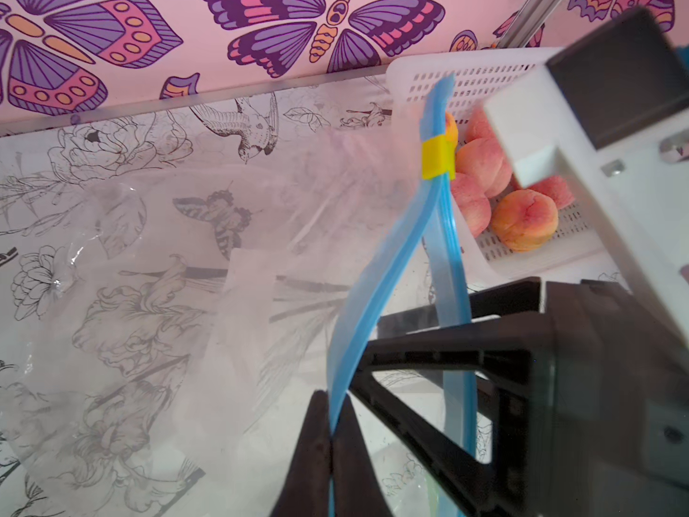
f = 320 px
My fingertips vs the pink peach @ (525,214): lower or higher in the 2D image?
Lower.

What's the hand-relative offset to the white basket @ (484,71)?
18.5 cm to the right, 7.5 cm up and 36.2 cm forward.

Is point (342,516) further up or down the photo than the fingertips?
Down.

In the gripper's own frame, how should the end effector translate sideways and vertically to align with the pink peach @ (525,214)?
22.1 cm to the right and 6.2 cm down.

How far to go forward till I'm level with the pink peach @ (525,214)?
~26.9 cm.

